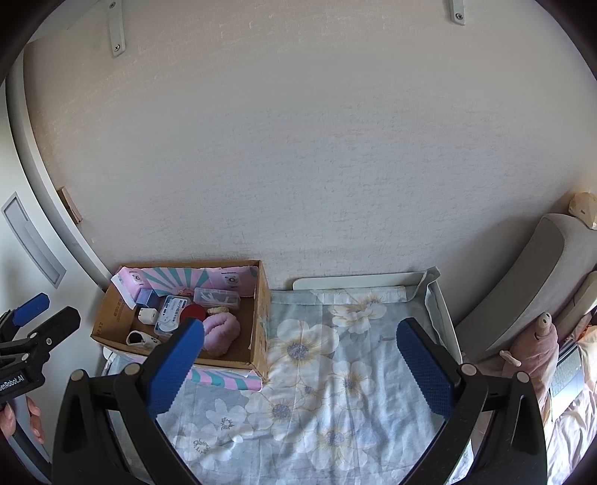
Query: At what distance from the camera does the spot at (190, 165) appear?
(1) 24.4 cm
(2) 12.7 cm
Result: 1
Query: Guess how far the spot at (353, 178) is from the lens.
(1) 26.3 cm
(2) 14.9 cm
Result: 1
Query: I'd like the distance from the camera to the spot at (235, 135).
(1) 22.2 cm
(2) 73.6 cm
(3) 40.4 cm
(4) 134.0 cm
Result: 1
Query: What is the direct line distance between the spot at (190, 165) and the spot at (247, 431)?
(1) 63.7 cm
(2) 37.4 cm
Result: 2
